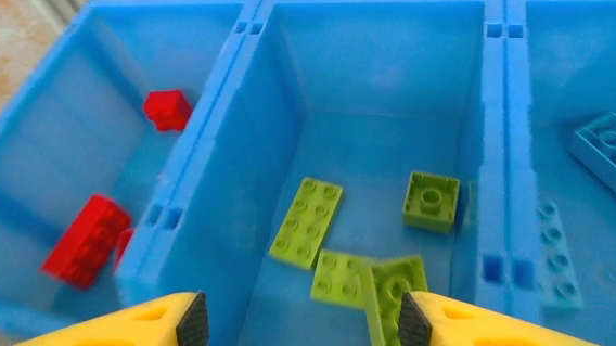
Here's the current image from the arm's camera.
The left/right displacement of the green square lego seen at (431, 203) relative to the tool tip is 86 millimetres right.
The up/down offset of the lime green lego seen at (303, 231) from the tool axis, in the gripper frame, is 106 millimetres down.
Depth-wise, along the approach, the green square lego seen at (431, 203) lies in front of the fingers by 170 millimetres.
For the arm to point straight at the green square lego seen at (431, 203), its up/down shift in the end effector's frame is 82 millimetres down.
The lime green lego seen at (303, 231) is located 201 millimetres from the end effector's fingertips.
